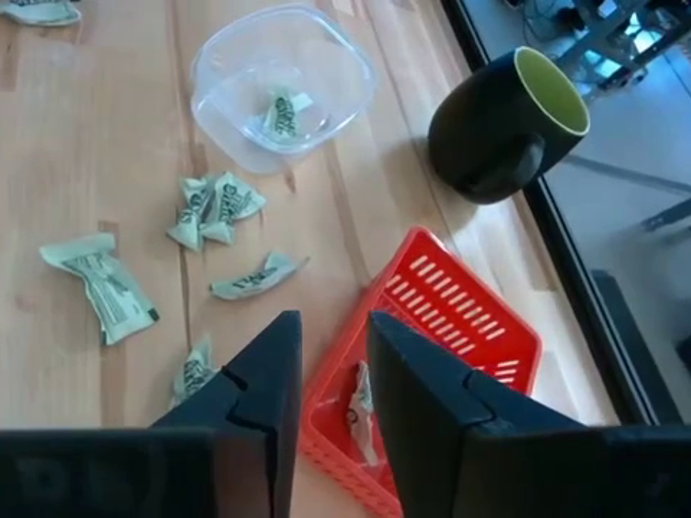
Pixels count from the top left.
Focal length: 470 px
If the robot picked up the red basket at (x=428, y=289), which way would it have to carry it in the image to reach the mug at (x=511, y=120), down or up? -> Up.
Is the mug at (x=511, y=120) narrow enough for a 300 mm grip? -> Yes.
